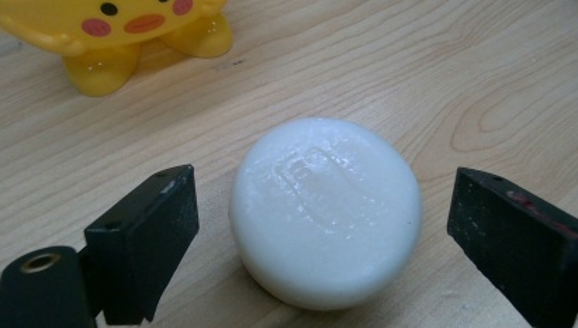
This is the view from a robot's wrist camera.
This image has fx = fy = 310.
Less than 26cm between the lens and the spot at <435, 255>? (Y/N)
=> Y.
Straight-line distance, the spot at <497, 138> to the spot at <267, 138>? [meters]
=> 0.124m.
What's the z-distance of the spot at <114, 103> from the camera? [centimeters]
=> 15.6cm.
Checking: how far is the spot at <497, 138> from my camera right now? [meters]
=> 0.154m.
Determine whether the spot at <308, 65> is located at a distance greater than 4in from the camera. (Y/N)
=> Y.
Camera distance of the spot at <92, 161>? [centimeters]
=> 14.0cm.
